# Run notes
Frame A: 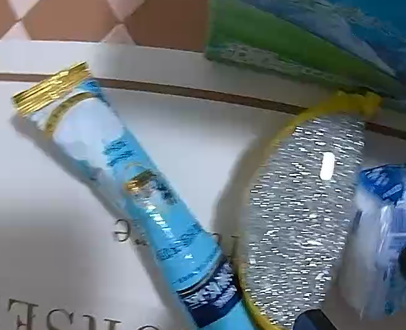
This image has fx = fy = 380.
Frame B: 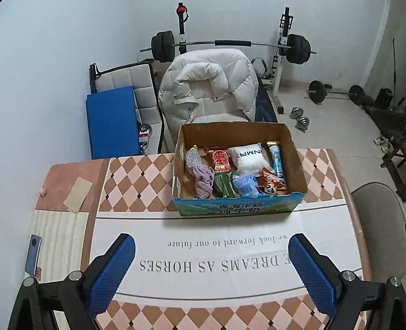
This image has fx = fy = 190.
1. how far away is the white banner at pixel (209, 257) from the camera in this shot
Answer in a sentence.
As far as I can tell, the white banner at pixel (209, 257) is 44.2 centimeters from the camera.
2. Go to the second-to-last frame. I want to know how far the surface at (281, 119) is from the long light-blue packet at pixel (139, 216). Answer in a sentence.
The segment joining the surface at (281, 119) and the long light-blue packet at pixel (139, 216) has a length of 8.3 centimeters.
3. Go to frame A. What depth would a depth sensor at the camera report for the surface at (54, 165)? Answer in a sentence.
The surface at (54, 165) has a depth from the camera of 17.5 centimeters.
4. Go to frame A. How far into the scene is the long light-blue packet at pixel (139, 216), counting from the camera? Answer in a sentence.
The distance from the camera to the long light-blue packet at pixel (139, 216) is 15.5 centimeters.
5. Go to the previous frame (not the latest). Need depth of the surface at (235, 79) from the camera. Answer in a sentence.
The distance between the lens and the surface at (235, 79) is 18.1 centimeters.
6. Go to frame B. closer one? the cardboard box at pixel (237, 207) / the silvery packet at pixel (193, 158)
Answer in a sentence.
Weighing the cardboard box at pixel (237, 207) against the silvery packet at pixel (193, 158) for camera distance, the nearer is the cardboard box.
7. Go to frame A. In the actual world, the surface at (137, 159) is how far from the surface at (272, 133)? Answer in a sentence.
Taking depth into account, the surface at (137, 159) and the surface at (272, 133) are 6.6 centimeters apart.
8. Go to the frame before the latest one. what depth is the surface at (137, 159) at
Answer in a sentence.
The distance between the camera and the surface at (137, 159) comes out to 16.1 centimeters.
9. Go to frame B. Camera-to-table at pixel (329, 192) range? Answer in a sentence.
The camera depth at the table at pixel (329, 192) is 52.4 centimeters.
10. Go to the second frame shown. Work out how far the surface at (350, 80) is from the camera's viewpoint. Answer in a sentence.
The distance between the camera and the surface at (350, 80) comes out to 191.5 centimeters.
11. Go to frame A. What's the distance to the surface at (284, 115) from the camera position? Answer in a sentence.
The distance between the lens and the surface at (284, 115) is 18.2 centimeters.
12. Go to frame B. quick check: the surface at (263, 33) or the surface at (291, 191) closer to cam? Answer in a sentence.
Of the two, the surface at (263, 33) and the surface at (291, 191), the one nearest the camera is the surface at (291, 191).
